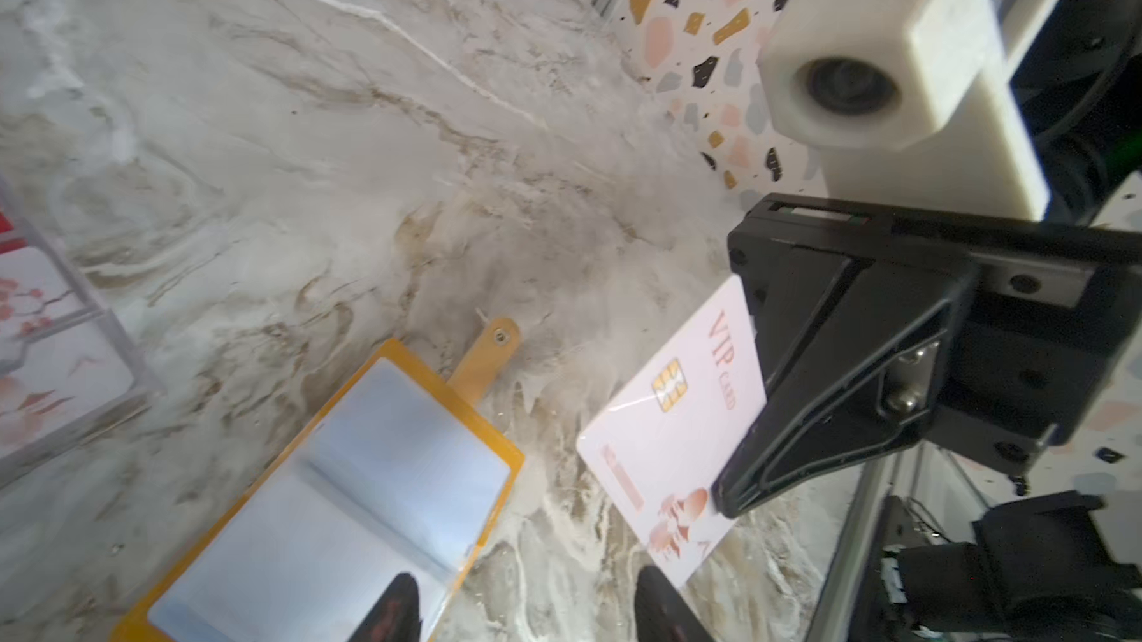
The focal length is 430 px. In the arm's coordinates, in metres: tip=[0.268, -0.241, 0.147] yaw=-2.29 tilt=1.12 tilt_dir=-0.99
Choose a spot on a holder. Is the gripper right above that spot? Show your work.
Holder: pixel (320, 525)
Where the gripper would land: (377, 632)
Gap right in the picture ≈ -0.034 m
Gap up in the picture ≈ 0.037 m
Picture right, in the arm's axes = (cos(yaw), sin(yaw)) = (cos(-2.29), sin(-2.29)) = (-0.659, -0.752)
Picture up, in the arm's axes = (-sin(yaw), cos(yaw)) = (0.752, -0.659)
Move = gap right × picture right + gap up × picture up = -0.034 × (-0.659, -0.752) + 0.037 × (0.752, -0.659) = (0.050, 0.001) m
Goal = tip + move = (0.268, -0.241) + (0.050, 0.001) = (0.318, -0.240) m
Length of the move = √(0.050² + 0.001²) = 0.050 m
Lined up (within 0.02 m)? 0.050 ≥ 0.02, so no
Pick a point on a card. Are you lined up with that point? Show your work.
Card: pixel (670, 428)
Where the gripper would land: (377, 632)
Gap right in the picture ≈ 0.028 m
Gap up in the picture ≈ 0.034 m
Picture right, in the arm's axes = (cos(yaw), sin(yaw)) = (cos(-2.29), sin(-2.29)) = (-0.659, -0.752)
Picture up, in the arm's axes = (-sin(yaw), cos(yaw)) = (0.752, -0.659)
Move = gap right × picture right + gap up × picture up = 0.028 × (-0.659, -0.752) + 0.034 × (0.752, -0.659) = (0.007, -0.043) m
Goal = tip + move = (0.268, -0.241) + (0.007, -0.043) = (0.275, -0.284) m
Length of the move = √(0.007² + (-0.043)²) = 0.044 m
Lined up (within 0.02 m)? 0.044 ≥ 0.02, so no
